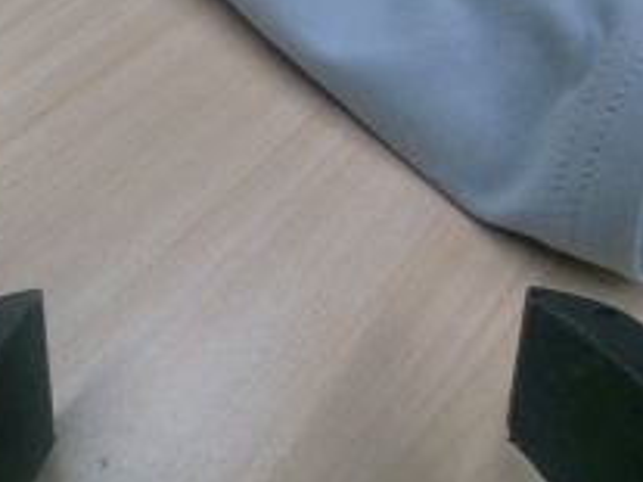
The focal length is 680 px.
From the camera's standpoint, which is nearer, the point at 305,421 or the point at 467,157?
the point at 305,421

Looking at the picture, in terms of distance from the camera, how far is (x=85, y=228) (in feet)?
0.429

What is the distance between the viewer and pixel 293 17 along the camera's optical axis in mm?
172

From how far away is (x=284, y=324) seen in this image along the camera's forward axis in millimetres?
128

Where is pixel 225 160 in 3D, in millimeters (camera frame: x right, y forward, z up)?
(-22, 151, 18)

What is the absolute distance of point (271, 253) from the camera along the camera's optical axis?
0.138 m

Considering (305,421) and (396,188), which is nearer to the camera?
(305,421)

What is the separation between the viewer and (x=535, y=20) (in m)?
0.154

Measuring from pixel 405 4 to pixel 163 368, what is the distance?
108 millimetres

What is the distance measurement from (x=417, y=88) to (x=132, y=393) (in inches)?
3.70

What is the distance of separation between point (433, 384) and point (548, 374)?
0.120 feet

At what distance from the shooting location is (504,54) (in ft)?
0.513

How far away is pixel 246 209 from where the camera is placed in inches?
5.65

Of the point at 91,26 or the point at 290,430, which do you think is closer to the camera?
the point at 290,430

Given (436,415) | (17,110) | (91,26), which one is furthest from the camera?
(91,26)

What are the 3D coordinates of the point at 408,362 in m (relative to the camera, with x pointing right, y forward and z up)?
(0.016, 0.130, -0.023)

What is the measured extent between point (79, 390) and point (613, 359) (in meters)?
0.081

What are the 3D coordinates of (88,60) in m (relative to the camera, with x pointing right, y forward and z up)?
(-0.057, 0.162, 0.044)

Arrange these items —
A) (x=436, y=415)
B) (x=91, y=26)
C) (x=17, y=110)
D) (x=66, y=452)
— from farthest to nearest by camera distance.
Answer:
(x=91, y=26) → (x=17, y=110) → (x=436, y=415) → (x=66, y=452)

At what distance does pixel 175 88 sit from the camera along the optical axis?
16.3cm

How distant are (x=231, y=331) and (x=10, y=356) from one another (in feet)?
0.177

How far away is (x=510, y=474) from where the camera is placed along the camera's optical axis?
12.1 centimetres
